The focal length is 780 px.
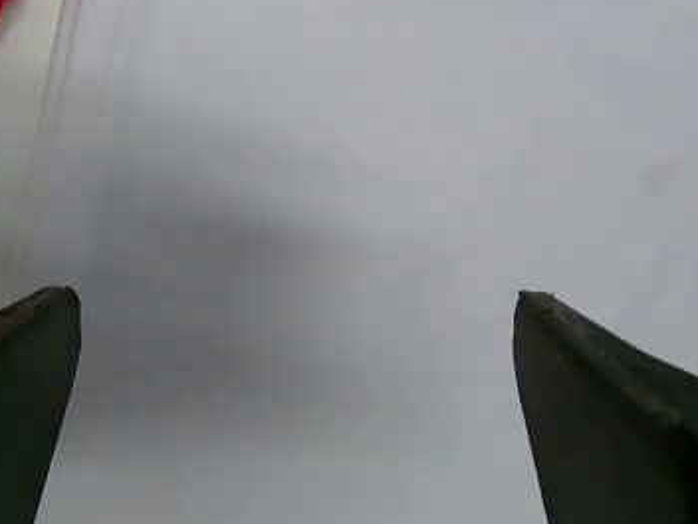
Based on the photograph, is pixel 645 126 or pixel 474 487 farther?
pixel 474 487

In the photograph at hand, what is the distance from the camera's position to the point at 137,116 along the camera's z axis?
234 mm

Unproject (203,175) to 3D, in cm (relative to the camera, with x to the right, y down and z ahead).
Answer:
(-4.6, -2.7, 24.3)

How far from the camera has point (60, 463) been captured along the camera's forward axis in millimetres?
259

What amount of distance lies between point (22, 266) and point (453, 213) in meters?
0.140

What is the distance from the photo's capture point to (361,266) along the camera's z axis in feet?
0.863

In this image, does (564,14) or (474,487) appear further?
(474,487)

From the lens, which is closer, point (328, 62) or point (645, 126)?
point (328, 62)

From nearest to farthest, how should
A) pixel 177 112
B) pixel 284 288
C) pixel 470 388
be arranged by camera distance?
pixel 177 112
pixel 284 288
pixel 470 388

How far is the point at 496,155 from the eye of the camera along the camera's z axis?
26.3 cm

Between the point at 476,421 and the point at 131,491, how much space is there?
0.408 feet

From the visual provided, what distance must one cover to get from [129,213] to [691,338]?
0.692 feet

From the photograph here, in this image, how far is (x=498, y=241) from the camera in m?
0.272

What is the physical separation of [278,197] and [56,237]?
70 mm

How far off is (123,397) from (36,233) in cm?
6.2

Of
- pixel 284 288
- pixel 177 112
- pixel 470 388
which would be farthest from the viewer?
pixel 470 388

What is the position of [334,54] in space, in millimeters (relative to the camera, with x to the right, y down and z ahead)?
(-5, -65, 242)

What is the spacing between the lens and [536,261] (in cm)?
27.7

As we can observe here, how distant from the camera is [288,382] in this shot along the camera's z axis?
0.269 meters

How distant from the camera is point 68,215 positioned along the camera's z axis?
0.238 metres

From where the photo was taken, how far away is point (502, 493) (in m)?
0.300

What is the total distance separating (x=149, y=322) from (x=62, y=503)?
0.070 meters

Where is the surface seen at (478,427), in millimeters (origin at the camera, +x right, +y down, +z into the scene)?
(47, 60, 290)
